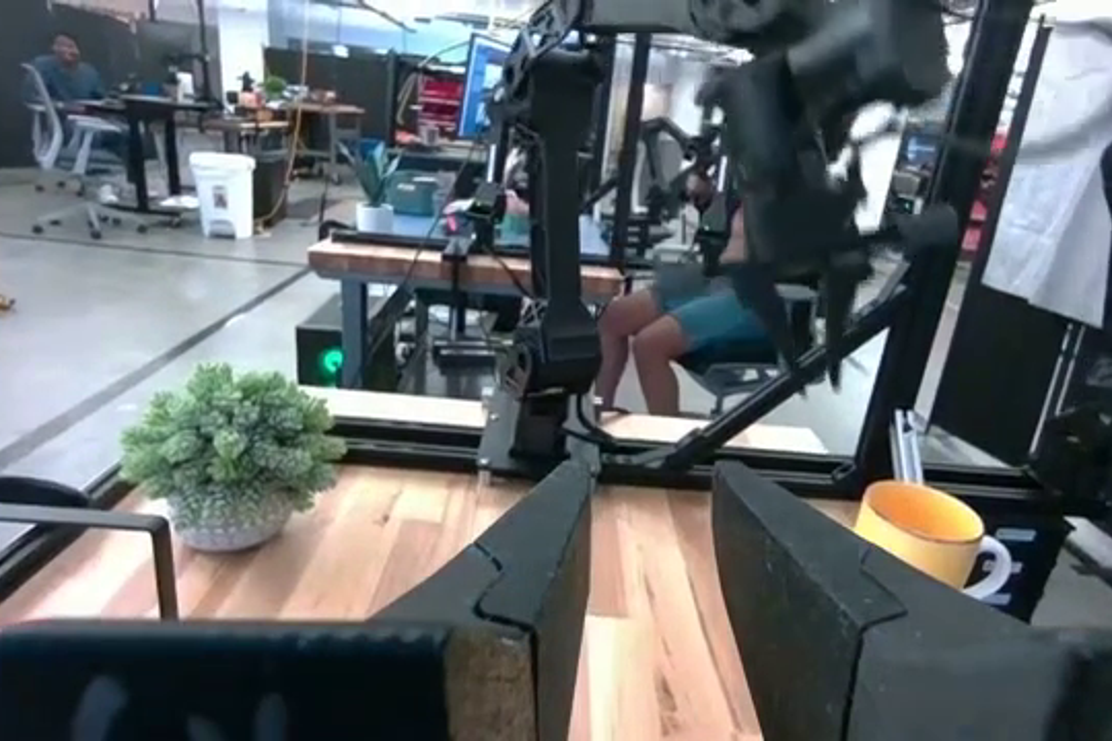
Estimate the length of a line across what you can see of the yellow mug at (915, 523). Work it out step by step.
Physical size ≈ 13.4 cm
Edges: (863, 497), (1011, 571)
Size in the image = √((1011 - 863)² + (571 - 497)²) = 165 px
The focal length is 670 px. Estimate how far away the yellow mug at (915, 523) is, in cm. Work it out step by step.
Depth = focal length × physical size / size in the image = 670 × 13.4 / 165 = 54.4 cm
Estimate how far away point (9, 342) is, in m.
3.13
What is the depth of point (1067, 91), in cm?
253.9
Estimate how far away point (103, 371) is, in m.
2.94
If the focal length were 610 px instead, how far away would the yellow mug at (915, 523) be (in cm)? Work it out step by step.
Depth = focal length × physical size / size in the image = 610 × 13.4 / 165 = 49.5 cm
